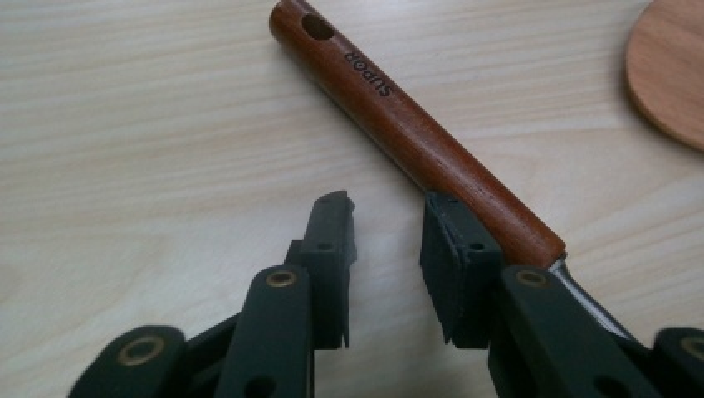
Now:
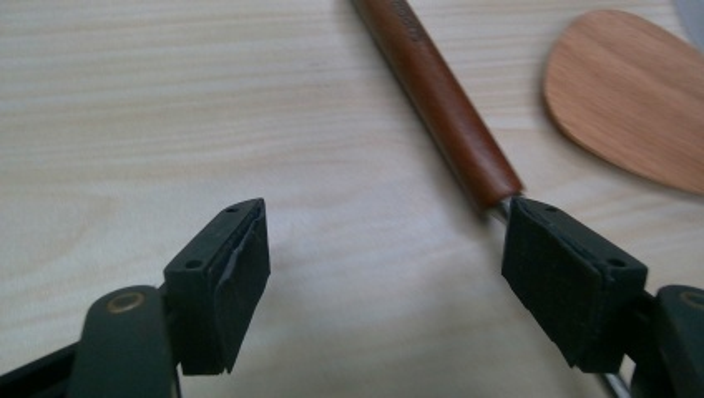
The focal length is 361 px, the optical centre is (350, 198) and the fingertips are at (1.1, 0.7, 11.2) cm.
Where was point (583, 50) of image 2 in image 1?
[665, 36]
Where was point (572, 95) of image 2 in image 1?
[661, 85]
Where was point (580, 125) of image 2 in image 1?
[678, 117]
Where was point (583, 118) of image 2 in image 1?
[679, 109]
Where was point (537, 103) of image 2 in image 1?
[620, 98]
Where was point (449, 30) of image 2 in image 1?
[507, 29]
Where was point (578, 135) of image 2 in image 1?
[679, 128]
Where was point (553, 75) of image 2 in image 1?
[636, 65]
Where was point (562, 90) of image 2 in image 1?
[649, 81]
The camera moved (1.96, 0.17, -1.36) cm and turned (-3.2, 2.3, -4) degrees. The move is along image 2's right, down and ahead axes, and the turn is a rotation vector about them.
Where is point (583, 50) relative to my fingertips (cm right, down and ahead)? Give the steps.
In image 1: (665, 36)
Lens distortion: small
Corrected for the turn = (665, 36) rotated by (3.2, -2.3, 4) degrees = (659, 39)
Shift in x = 659 - 583 = 76 px
Pixels from centre = 659 - 350 = 309 px
Depth = (focal length * move right - pixels from centre * move ahead) / shift = (361 * 1.96 - 309 * (-1.36)) / 76 = (707.56 - (-420.24)) / 76 = 1127.8 / 76 = 14.8 cm
Right of the camera = (x - centre x) * depth / focal length = (583 - 350) * 14.8 / 361 = 9.6 cm
Down from the camera = (y - centre y) * depth / focal length = (50 - 198) * 14.8 / 361 = -6.1 cm
From the fingertips = (right, down, depth) - fingertips = (9.6, -6.1, 14.8) - (1.1, 0.7, 11.2) = (8.5, -6.8, 3.6) cm
Is that point where the fingertips would close? no
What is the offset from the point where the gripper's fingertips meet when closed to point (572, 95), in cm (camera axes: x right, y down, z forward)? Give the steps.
In image 1: (661, 85)
Lens distortion: small
Corrected for the turn = (661, 85) rotated by (3.2, -2.3, 4) degrees = (649, 88)
Shift in x = 649 - 572 = 77 px
Pixels from centre = 649 - 350 = 299 px
Depth = (focal length * move right - pixels from centre * move ahead) / shift = (361 * 1.96 - 299 * (-1.36)) / 77 = (707.56 - (-406.64)) / 77 = 1114.2 / 77 = 14.5 cm
Right of the camera = (x - centre x) * depth / focal length = (572 - 350) * 14.5 / 361 = 8.9 cm
Down from the camera = (y - centre y) * depth / focal length = (95 - 198) * 14.5 / 361 = -4.1 cm
From the fingertips = (right, down, depth) - fingertips = (8.9, -4.1, 14.5) - (1.1, 0.7, 11.2) = (7.8, -4.8, 3.3) cm
Is that point where the fingertips would close? no
